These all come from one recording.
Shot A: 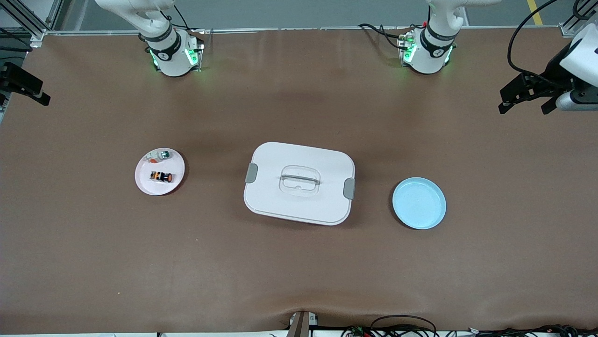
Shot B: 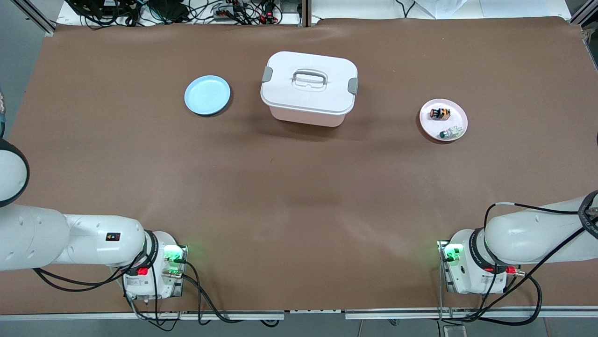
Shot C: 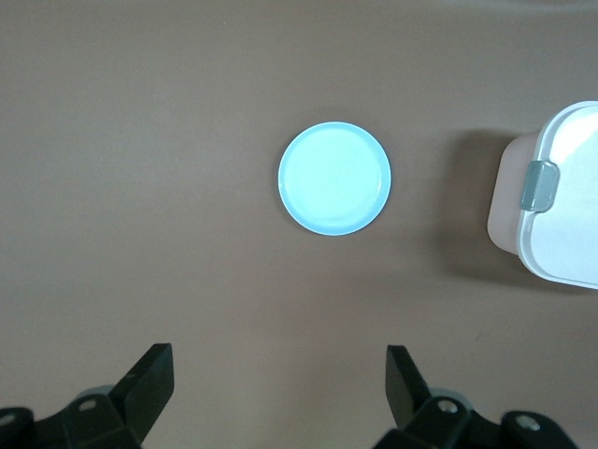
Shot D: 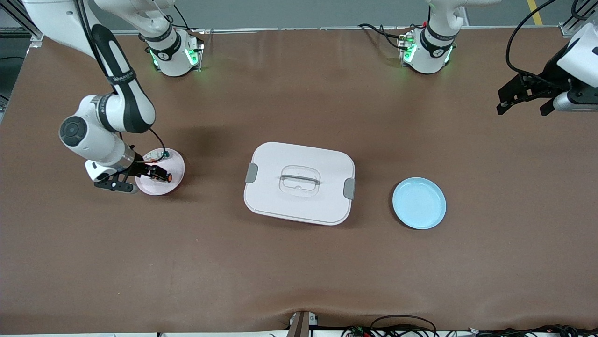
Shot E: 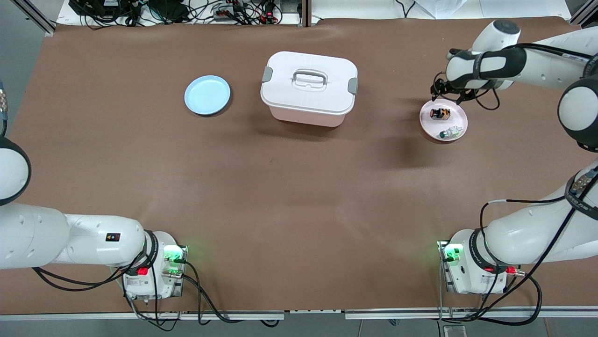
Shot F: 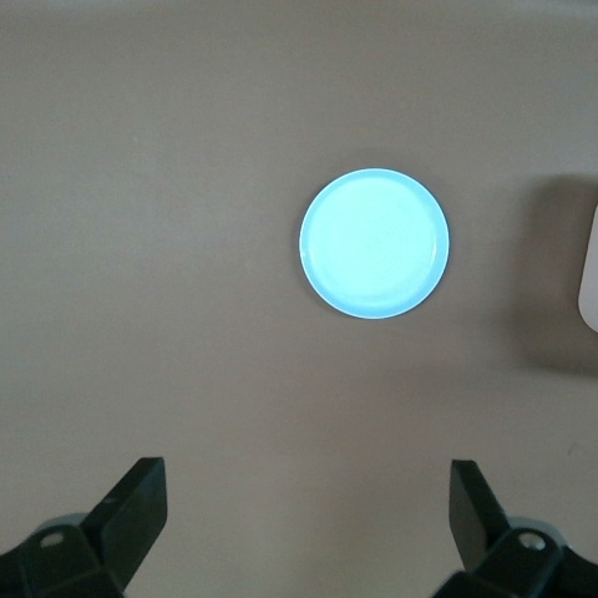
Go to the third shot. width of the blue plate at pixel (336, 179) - 18.8 cm
